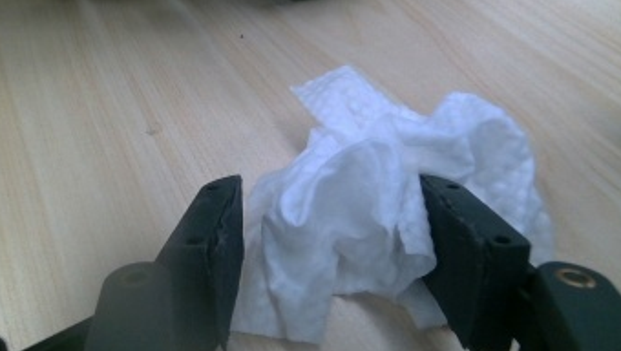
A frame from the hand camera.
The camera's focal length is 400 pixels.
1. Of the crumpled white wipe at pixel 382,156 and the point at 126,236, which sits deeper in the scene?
the point at 126,236
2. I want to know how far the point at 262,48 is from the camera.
16 cm
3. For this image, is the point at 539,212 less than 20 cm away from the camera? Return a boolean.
true
